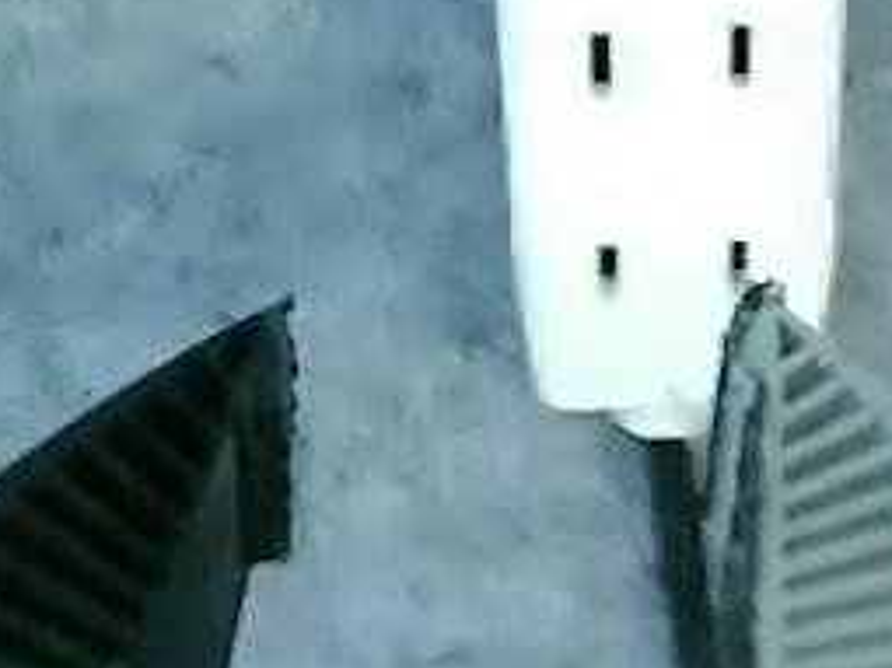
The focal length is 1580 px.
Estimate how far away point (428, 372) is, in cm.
18.9
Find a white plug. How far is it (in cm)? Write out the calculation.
Pixel: (669, 22)
Edges: (508, 160), (834, 160)
Apparent span = 834 - 508 = 326 px
Real span ~ 3.2 cm
Depth = focal length * real span / apparent span = 1580 * 3.2 / 326 = 15.5 cm
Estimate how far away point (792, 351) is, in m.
0.120
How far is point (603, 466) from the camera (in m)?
0.191
